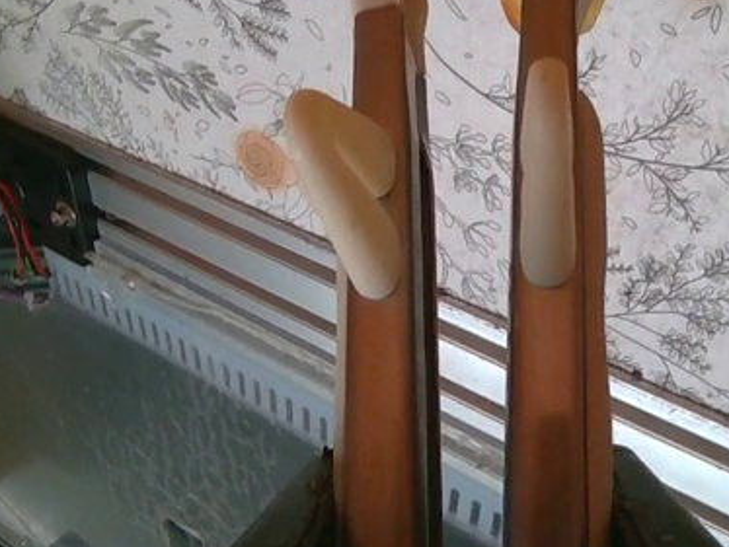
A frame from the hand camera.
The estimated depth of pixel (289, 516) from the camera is 0.075 m.
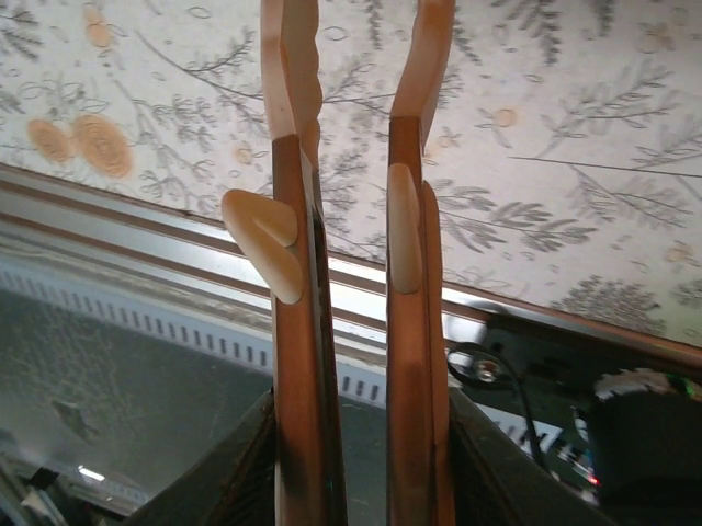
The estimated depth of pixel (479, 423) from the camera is 0.073 m.
